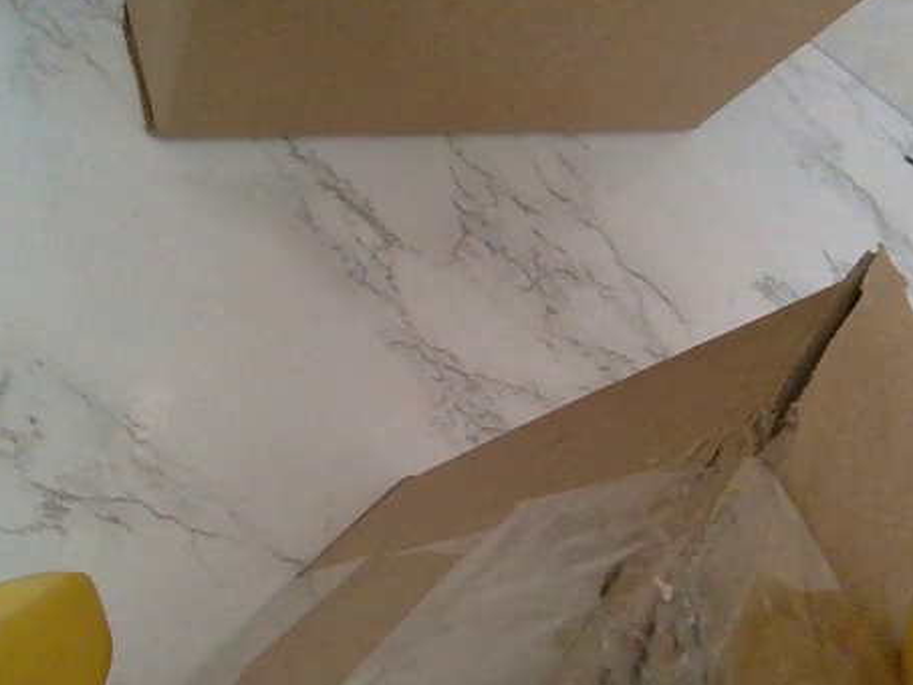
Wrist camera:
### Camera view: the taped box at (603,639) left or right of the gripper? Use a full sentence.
To reach the taped box at (603,639), the hand has to go right.

